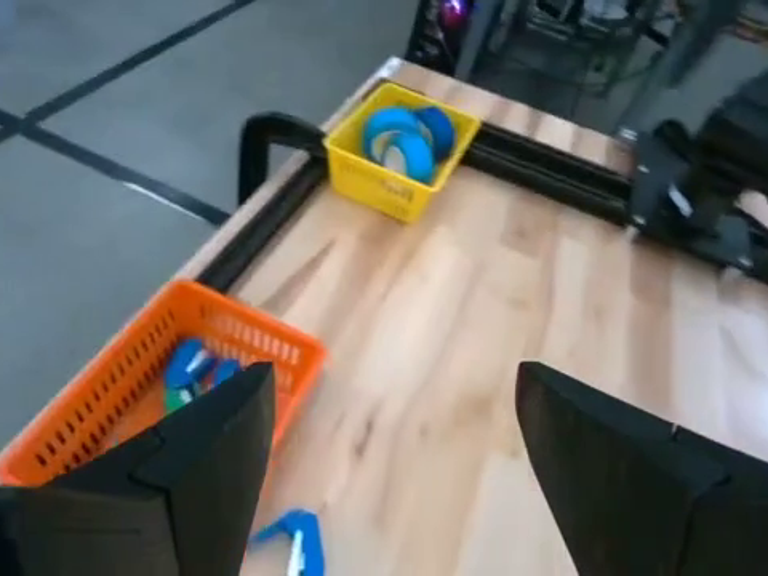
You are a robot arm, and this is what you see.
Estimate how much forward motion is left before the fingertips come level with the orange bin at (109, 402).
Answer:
6.7 inches
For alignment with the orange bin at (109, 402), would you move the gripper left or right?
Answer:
left
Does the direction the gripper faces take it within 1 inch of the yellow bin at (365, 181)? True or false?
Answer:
true
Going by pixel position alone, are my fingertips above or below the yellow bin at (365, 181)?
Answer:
below
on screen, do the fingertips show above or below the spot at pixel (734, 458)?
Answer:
above
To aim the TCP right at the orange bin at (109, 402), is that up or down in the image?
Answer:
down
